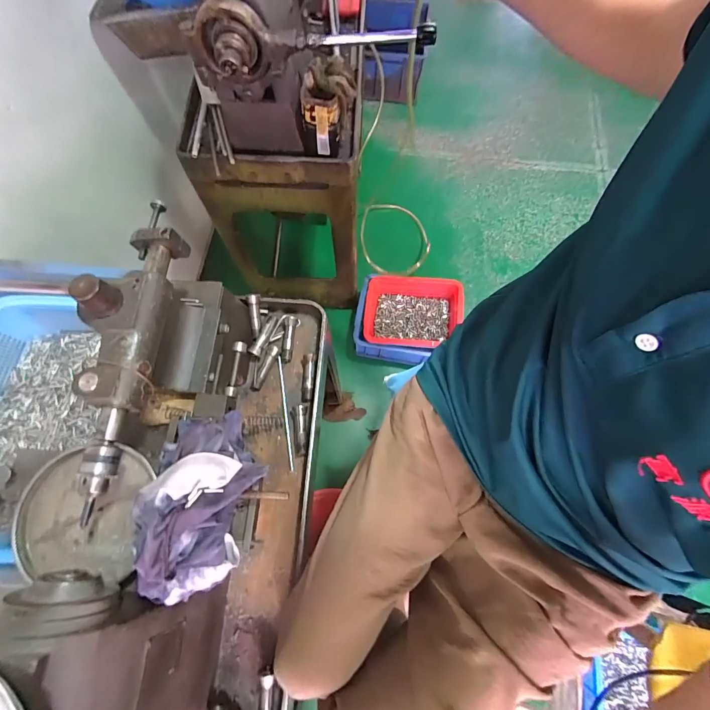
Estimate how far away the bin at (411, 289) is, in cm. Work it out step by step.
Endpoints: (364, 311), (464, 311)
True size ≈ 33.2 cm
Size in the image = 464 - 364 = 100 px
Focal length ≈ 370 px
Depth = focal length * true size / size in the image = 370 * 33.2 / 100 = 122.8 cm
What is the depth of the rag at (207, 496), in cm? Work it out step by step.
Endpoints: (228, 412), (169, 606)
True size ≈ 19.5 cm
Size in the image = sqrt((228 - 169)^2 + (606 - 412)^2) = 203 px
Depth = focal length * true size / size in the image = 370 * 19.5 / 203 = 35.5 cm
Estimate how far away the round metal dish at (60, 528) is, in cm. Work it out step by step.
Endpoints: (11, 527), (134, 527)
True size ≈ 13.3 cm
Size in the image = 134 - 11 = 123 px
Depth = focal length * true size / size in the image = 370 * 13.3 / 123 = 40.0 cm
